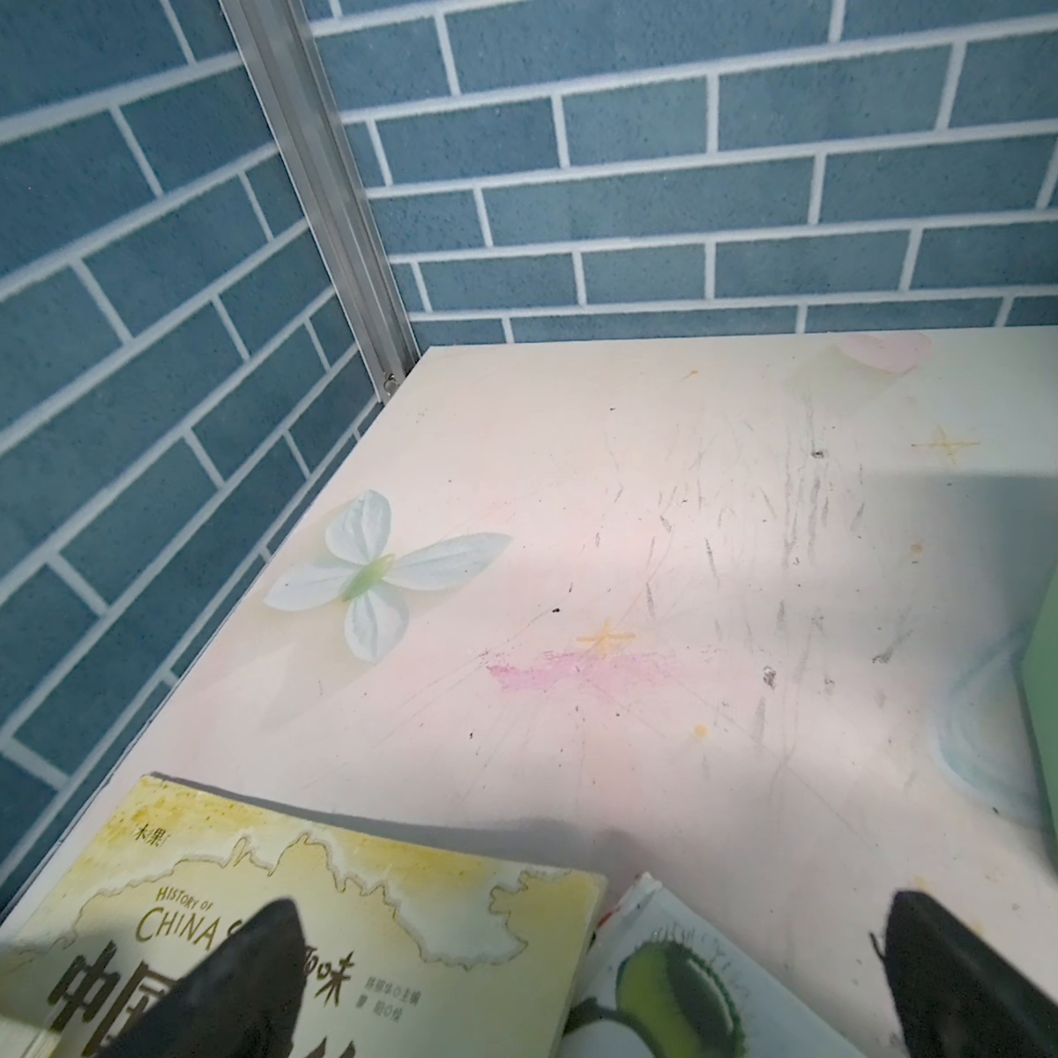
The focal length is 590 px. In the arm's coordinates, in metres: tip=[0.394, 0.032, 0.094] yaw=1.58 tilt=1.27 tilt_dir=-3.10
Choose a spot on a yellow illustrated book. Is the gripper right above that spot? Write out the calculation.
Yellow illustrated book: at (447, 938)
Going straight down, the gripper lands at: (622, 1046)
Offset right in the image ≈ -0.049 m
Offset up in the image ≈ 0.023 m
Image right, in the arm's axes = (cos(yaw), sin(yaw)) = (cos(1.58), sin(1.58)) = (-0.009, 1.000)
Image up, in the arm's axes = (-sin(yaw), cos(yaw)) = (-1.000, -0.009)
Move = offset right · image right + offset up · image up = -0.049 · (-0.009, 1.000) + 0.023 · (-1.000, -0.009) = (-0.023, -0.049) m
Target = tip + move = (0.394, 0.032) + (-0.023, -0.049) = (0.371, -0.017) m
Distance to move = √((-0.023)² + (-0.049)²) = 0.054 m
Lined up (within 0.02 m)? 0.054 ≥ 0.02, so no
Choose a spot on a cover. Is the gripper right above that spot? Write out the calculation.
Cover: at (717, 1008)
Going straight down, the gripper lands at: (622, 1046)
Offset right in the image ≈ 0.025 m
Offset up in the image ≈ 0.005 m
Image right, in the arm's axes = (cos(yaw), sin(yaw)) = (cos(1.58), sin(1.58)) = (-0.009, 1.000)
Image up, in the arm's axes = (-sin(yaw), cos(yaw)) = (-1.000, -0.009)
Move = offset right · image right + offset up · image up = 0.025 · (-0.009, 1.000) + 0.005 · (-1.000, -0.009) = (-0.005, 0.025) m
Target = tip + move = (0.394, 0.032) + (-0.005, 0.025) = (0.389, 0.057) m
Distance to move = √((-0.005)² + 0.025²) = 0.025 m
Lined up (within 0.02 m)? 0.025 ≥ 0.02, so no
